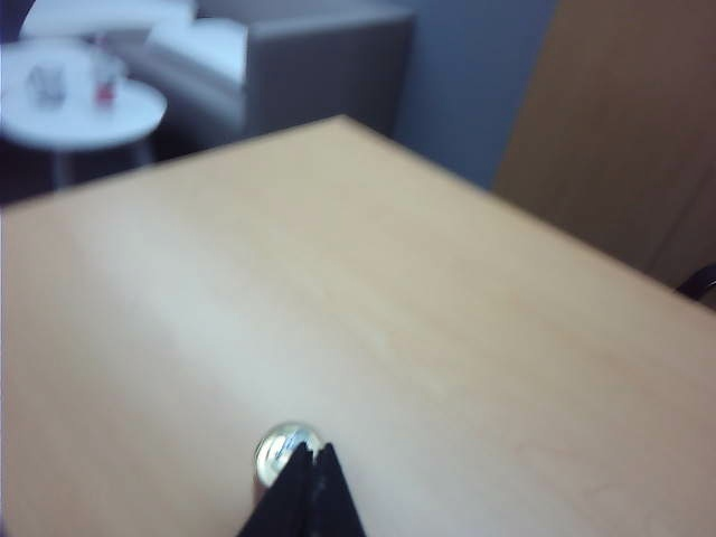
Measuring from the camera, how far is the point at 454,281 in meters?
0.726

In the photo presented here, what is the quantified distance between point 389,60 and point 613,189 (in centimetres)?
131.5

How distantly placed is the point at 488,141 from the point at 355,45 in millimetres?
705

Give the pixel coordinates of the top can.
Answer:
(281, 449)

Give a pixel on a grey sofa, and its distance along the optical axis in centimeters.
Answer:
(281, 62), 197.0 centimeters

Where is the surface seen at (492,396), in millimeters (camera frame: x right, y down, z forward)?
(143, 144, 567)

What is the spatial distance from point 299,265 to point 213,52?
2.005 meters

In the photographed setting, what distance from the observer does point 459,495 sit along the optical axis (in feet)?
1.532

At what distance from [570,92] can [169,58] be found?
1869 millimetres

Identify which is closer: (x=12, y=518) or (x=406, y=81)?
(x=12, y=518)

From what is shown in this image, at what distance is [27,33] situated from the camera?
2.283 meters

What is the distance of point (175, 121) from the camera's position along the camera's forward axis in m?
2.460

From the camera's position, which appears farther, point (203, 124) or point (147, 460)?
point (203, 124)

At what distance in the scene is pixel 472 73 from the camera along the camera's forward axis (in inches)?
85.53

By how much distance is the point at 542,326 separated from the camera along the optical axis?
675 mm

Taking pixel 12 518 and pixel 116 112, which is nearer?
pixel 12 518

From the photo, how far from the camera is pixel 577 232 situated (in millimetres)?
1558

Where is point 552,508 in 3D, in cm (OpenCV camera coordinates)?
(17.2, 22.2, 46.9)

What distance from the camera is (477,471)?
1.604ft
